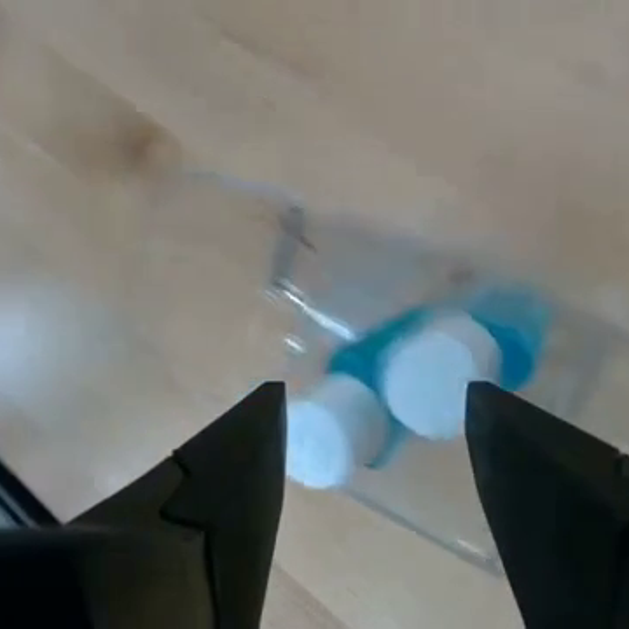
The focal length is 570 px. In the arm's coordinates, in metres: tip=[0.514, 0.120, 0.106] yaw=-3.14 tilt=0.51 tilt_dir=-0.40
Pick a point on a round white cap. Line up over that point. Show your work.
Round white cap: at (449, 357)
Going straight down, the gripper lands at: (431, 368)
Error right in the image ~ 0.004 m
Error up in the image ~ 0.003 m
Image right, in the arm's axes = (cos(yaw), sin(yaw)) = (cos(-3.14), sin(-3.14)) = (-1.000, -0.002)
Image up, in the arm's axes = (-sin(yaw), cos(yaw)) = (0.002, -1.000)
Move = error right * image right + error up * image up = 0.004 * (-1.000, -0.002) + 0.003 * (0.002, -1.000) = (-0.004, -0.003) m
Target = tip + move = (0.514, 0.120) + (-0.004, -0.003) = (0.510, 0.117) m
Distance to move = sqrt((-0.004)**2 + (-0.003)**2) = 0.005 m
Lined up already (within 0.02 m)? 0.005 < 0.02, so yes
